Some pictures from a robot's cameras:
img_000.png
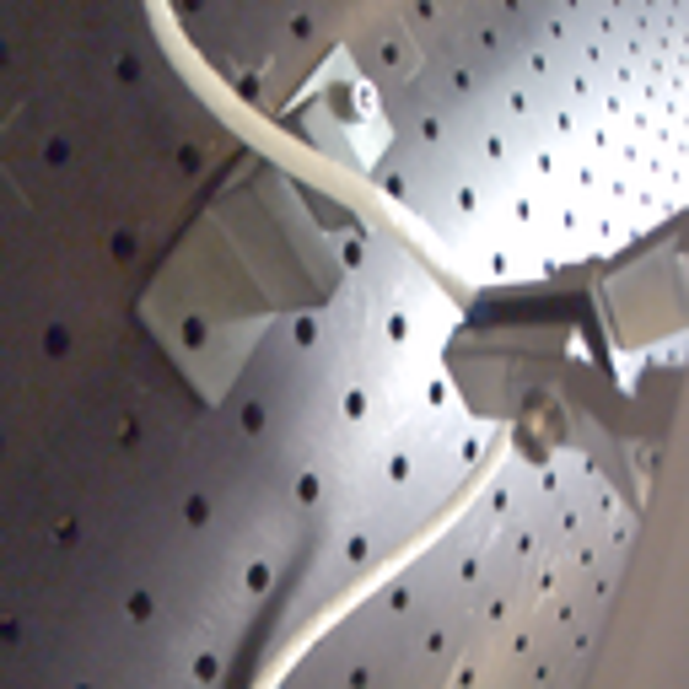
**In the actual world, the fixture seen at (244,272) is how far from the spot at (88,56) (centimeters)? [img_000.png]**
6.0 centimeters

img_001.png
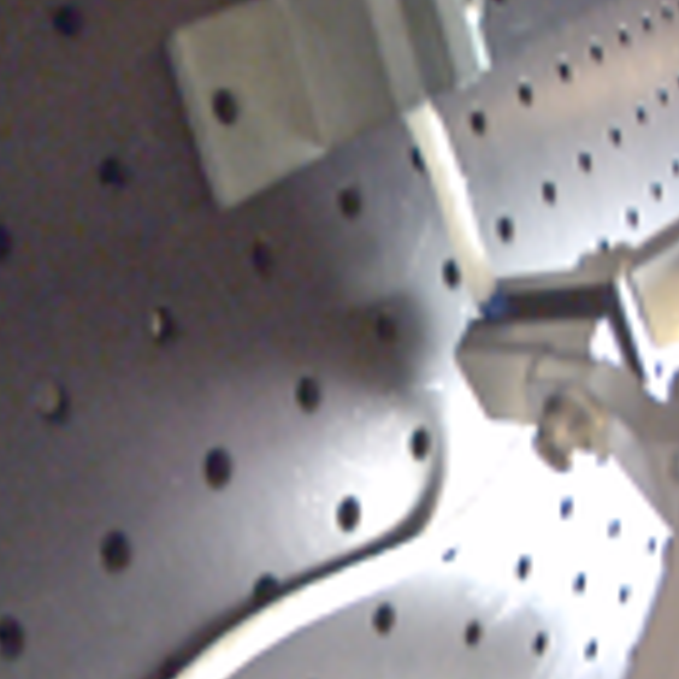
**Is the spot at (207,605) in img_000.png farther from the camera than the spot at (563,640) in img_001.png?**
no

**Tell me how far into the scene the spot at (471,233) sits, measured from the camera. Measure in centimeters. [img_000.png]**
20.6 centimeters

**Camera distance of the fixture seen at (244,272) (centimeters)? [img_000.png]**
14.8 centimeters

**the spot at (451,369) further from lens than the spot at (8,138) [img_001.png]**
yes

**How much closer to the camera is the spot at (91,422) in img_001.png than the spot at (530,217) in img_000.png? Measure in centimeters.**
11.8 centimeters

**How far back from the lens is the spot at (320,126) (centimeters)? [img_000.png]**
13.3 centimeters

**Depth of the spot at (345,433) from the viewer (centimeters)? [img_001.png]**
14.4 centimeters

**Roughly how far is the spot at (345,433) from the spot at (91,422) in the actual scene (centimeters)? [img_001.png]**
5.9 centimeters

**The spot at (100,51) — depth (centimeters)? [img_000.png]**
12.7 centimeters

